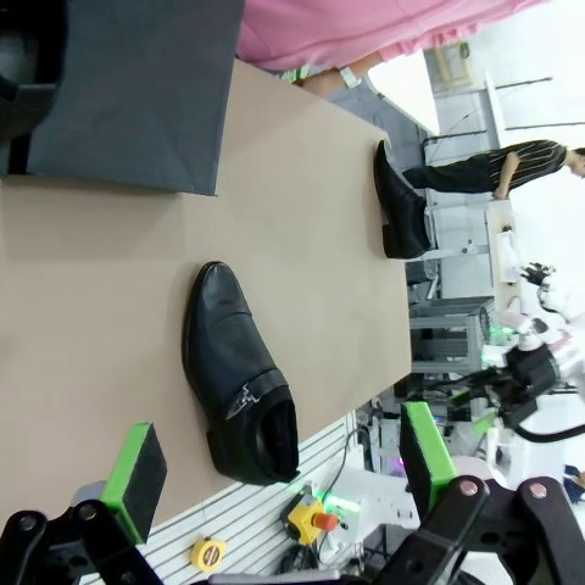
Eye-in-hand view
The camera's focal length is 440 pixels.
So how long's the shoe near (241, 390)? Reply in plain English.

Approximately 26.0 cm.

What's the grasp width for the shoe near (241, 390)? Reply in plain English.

9.9 cm

